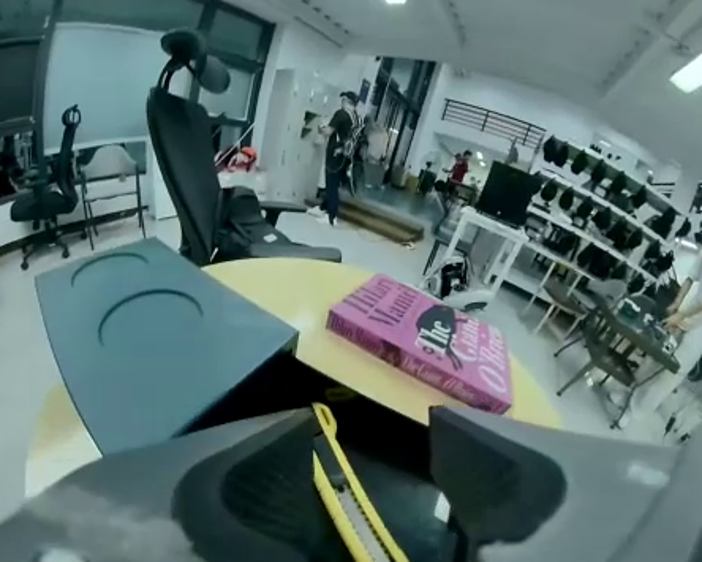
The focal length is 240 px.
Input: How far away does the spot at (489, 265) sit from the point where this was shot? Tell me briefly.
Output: The distance from the camera to the spot at (489, 265) is 245.9 cm.
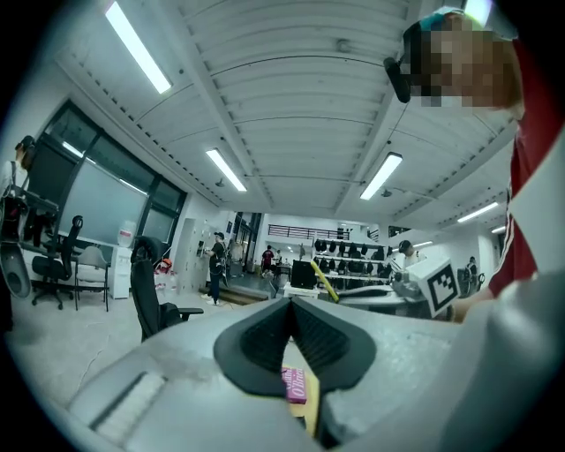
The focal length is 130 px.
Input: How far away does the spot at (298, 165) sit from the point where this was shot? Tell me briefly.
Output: The distance from the camera to the spot at (298, 165) is 226.9 cm.
